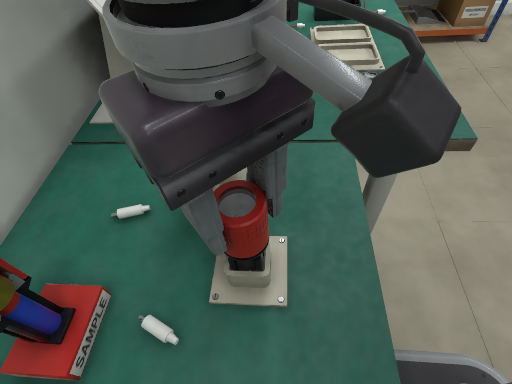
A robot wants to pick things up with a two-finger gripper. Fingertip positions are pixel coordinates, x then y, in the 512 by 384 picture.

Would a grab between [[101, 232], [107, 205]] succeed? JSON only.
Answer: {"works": false, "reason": "misses"}

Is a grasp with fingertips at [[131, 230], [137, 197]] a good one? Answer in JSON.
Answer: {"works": true}

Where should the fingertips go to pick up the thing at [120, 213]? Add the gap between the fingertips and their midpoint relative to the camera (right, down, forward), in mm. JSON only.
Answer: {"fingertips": [[132, 203], [132, 224]], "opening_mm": 32, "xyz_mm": [-152, 27, 361]}

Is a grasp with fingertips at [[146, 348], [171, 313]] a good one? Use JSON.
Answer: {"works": true}

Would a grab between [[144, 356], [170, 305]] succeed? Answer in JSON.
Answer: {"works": true}

